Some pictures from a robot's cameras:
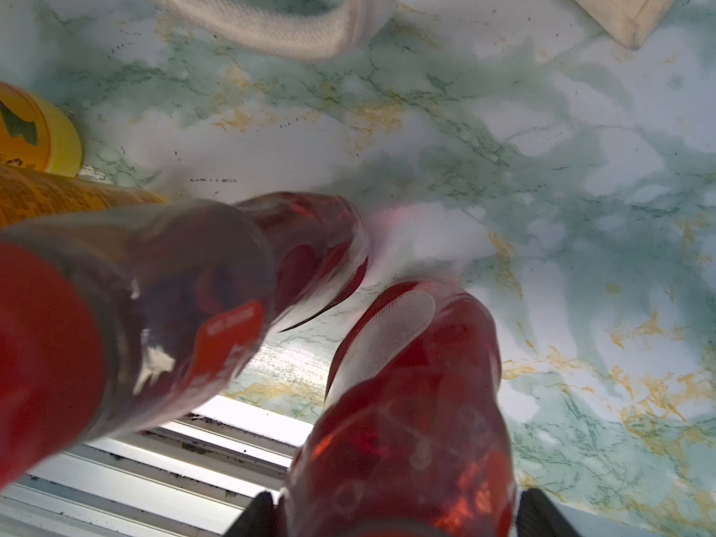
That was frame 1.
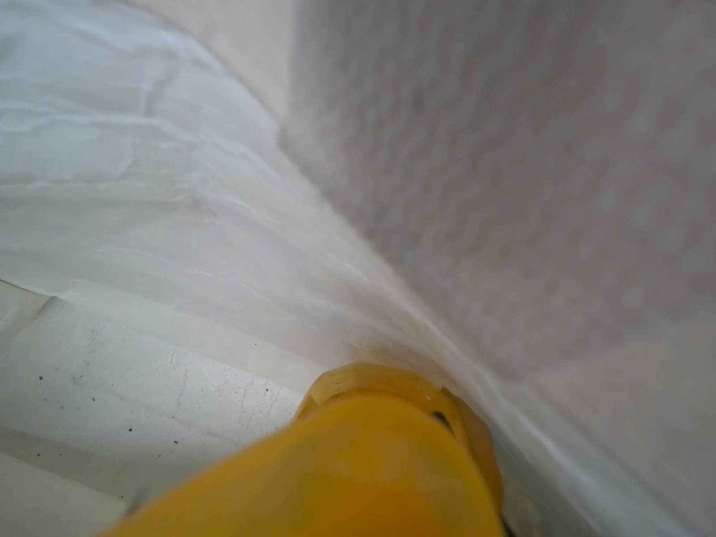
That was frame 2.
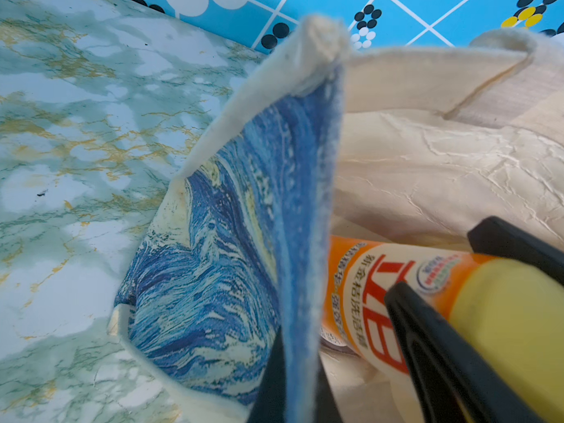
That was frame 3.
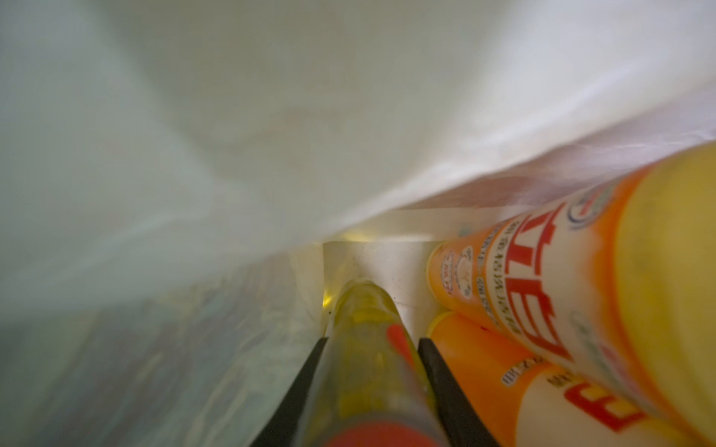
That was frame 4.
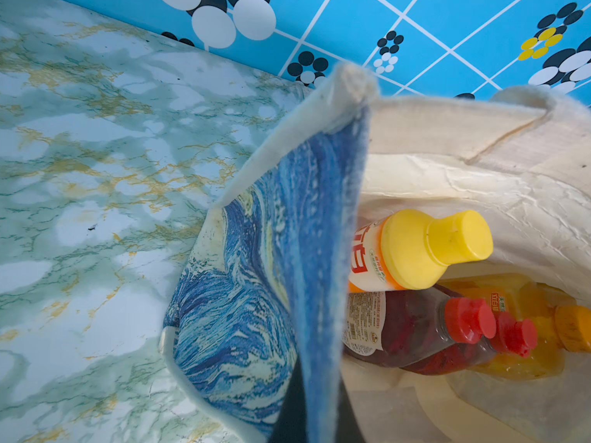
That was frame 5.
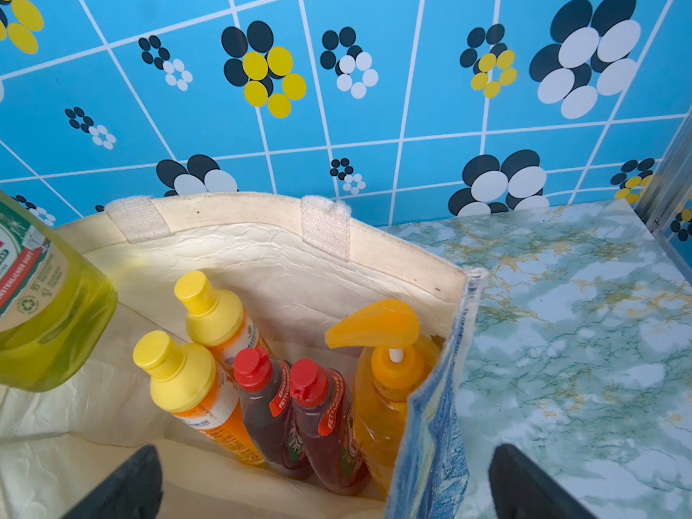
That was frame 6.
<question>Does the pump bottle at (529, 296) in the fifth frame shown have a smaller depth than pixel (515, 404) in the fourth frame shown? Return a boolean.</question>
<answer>False</answer>
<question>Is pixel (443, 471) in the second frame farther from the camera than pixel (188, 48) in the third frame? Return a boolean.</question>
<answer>False</answer>
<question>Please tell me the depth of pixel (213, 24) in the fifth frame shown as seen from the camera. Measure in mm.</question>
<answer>335</answer>
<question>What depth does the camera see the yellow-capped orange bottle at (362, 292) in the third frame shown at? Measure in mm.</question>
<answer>128</answer>
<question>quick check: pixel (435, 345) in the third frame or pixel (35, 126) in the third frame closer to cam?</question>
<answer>pixel (435, 345) in the third frame</answer>
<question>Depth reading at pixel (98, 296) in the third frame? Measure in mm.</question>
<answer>252</answer>
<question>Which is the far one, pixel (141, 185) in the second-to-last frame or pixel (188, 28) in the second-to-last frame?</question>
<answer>pixel (188, 28) in the second-to-last frame</answer>
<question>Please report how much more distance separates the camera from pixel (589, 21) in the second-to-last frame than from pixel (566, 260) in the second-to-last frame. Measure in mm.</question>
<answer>142</answer>
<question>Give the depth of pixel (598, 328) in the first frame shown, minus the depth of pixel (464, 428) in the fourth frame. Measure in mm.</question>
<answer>170</answer>
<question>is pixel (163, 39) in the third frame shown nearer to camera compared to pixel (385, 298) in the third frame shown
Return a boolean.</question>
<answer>False</answer>
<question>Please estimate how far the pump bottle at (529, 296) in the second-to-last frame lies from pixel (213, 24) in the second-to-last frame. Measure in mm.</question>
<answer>469</answer>
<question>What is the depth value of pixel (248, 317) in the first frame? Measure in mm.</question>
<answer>83</answer>
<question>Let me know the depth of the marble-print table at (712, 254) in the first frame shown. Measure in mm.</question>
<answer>219</answer>
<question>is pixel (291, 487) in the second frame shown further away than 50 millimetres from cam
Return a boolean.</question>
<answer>True</answer>
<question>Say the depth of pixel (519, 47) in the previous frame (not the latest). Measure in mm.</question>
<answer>391</answer>
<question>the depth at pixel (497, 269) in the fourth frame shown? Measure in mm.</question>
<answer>95</answer>
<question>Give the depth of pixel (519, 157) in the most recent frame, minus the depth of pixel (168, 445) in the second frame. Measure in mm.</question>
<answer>326</answer>
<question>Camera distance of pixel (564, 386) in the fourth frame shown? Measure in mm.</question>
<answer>79</answer>
